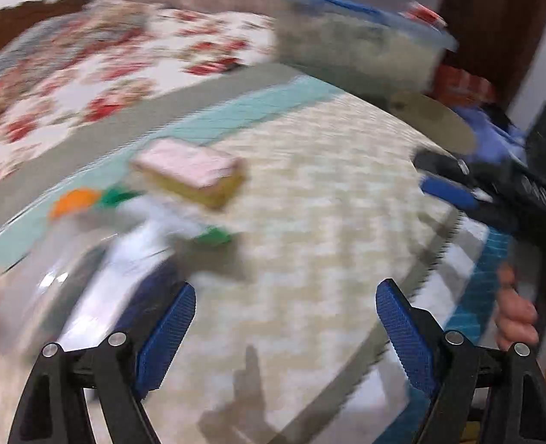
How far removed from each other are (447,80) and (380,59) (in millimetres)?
772

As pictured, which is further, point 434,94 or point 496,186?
point 434,94

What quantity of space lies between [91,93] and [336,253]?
83.0 centimetres

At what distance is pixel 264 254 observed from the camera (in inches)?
8.78

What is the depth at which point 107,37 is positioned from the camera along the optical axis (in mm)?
914

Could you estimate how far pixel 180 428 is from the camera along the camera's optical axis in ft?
0.429

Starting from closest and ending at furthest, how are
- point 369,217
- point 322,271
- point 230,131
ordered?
1. point 322,271
2. point 369,217
3. point 230,131

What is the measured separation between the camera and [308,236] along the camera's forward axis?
23.7 cm

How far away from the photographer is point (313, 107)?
403mm

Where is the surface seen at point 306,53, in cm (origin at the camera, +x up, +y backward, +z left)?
(41.0, -54.8, -7.6)

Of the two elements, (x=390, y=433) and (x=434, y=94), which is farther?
(x=434, y=94)

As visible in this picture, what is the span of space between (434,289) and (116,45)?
5.052ft

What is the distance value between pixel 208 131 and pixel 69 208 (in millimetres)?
208

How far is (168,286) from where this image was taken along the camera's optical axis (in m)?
0.172

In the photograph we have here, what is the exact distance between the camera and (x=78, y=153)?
1.022 ft

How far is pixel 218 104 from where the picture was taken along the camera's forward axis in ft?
1.288

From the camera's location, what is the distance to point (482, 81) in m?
0.804

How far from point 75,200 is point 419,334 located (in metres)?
0.291

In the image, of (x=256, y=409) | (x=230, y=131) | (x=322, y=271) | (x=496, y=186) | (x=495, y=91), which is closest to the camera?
(x=496, y=186)

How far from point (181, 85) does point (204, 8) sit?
3.496 ft

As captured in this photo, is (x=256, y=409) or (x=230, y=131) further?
(x=230, y=131)

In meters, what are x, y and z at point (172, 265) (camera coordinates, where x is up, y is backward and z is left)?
(-0.030, -0.173, 0.070)

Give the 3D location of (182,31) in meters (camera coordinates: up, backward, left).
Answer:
(0.907, -0.976, 0.452)
